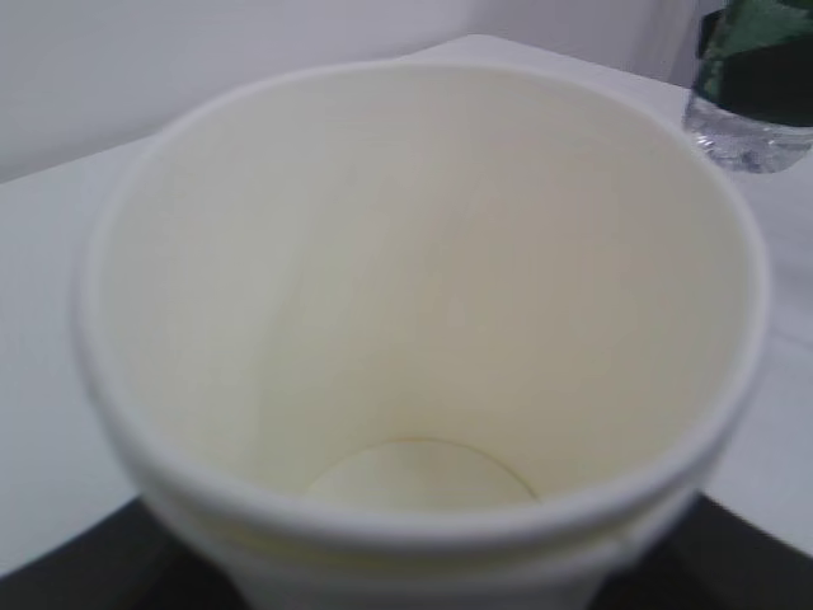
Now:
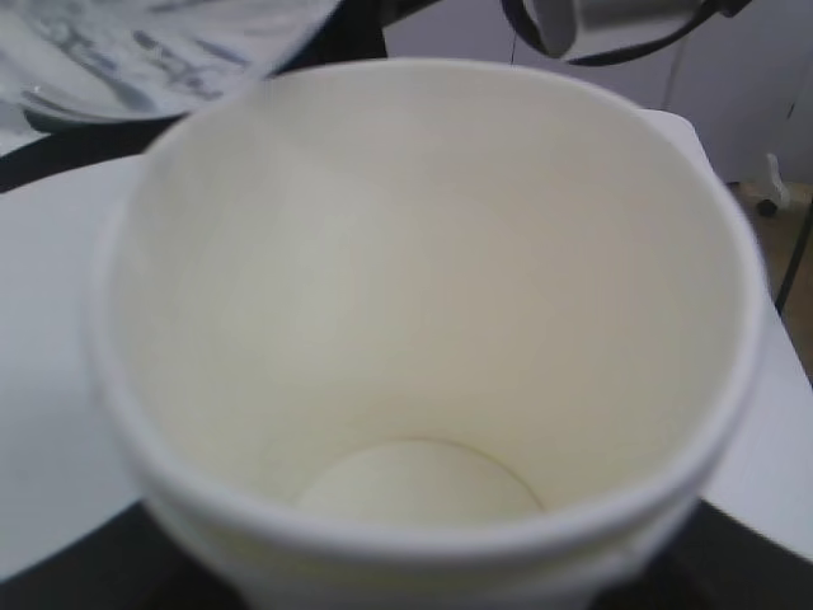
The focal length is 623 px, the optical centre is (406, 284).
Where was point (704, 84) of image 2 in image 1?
out of view
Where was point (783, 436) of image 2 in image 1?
out of view
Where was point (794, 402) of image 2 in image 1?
out of view
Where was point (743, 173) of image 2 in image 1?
out of view
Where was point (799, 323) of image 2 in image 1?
out of view
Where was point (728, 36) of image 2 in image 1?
out of view
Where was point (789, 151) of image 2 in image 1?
out of view
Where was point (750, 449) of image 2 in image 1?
out of view
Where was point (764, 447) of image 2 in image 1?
out of view
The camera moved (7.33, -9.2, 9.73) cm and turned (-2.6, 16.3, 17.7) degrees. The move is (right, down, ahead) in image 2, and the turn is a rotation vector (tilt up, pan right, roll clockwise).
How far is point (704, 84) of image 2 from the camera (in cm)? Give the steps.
Same point in image 1: out of view, so can't triangulate
Depth: about 132.3 cm
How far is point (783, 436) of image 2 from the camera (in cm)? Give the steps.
Same point in image 1: out of view, so can't triangulate
Depth: about 26.4 cm
